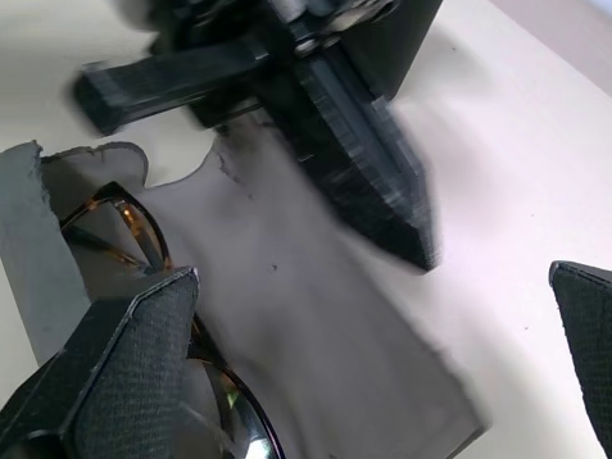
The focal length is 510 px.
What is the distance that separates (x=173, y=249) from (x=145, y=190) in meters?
0.033

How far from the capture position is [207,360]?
0.178 meters

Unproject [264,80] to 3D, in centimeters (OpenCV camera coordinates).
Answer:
(-1.2, -4.5, 15.7)

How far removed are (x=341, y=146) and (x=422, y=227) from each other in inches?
1.38

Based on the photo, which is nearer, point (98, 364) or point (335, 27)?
point (98, 364)

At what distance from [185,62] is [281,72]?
0.029 m

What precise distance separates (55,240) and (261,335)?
7.7cm

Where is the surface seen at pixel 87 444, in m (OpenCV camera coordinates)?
(-0.026, 0.026, 0.060)

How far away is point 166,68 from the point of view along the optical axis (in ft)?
0.438

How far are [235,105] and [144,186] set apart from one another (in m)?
0.072

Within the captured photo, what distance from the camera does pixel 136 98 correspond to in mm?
127

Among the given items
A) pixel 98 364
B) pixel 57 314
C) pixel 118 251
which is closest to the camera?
pixel 98 364

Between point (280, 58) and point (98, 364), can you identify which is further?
point (280, 58)

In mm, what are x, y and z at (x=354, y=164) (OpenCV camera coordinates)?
(14, -19, 148)

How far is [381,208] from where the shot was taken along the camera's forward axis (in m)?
0.154

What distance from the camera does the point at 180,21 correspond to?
0.478 ft

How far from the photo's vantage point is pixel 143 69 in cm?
13.0

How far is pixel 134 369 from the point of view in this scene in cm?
7.2

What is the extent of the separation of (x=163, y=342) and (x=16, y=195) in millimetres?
104

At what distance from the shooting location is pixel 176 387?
89 mm

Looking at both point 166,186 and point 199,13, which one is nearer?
point 199,13

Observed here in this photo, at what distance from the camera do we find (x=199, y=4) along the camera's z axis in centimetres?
14.0

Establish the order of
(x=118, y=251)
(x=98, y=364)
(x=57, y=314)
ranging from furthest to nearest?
(x=118, y=251) → (x=57, y=314) → (x=98, y=364)
